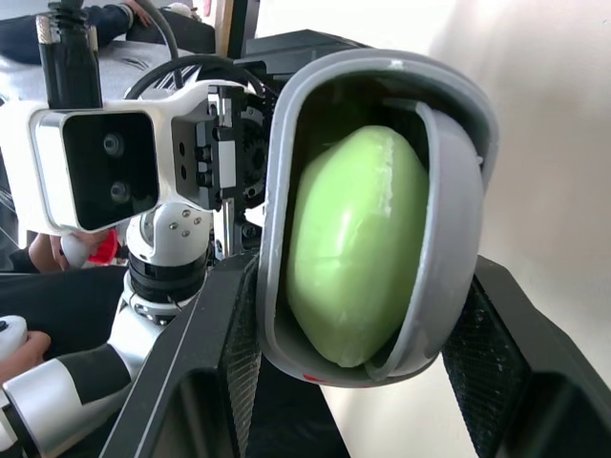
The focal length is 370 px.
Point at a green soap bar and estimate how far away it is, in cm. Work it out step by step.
Pixel: (357, 233)
Opposite edges: (338, 364), (373, 126)
Apparent size = √((373 - 338)² + (364 - 126)²) = 241 px
True size ≈ 4.2 cm
Distance from the camera = focal length × true size / apparent size = 370 × 4.2 / 241 = 6.4 cm
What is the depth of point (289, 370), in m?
0.070
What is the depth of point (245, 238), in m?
0.161
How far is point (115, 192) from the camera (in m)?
0.133
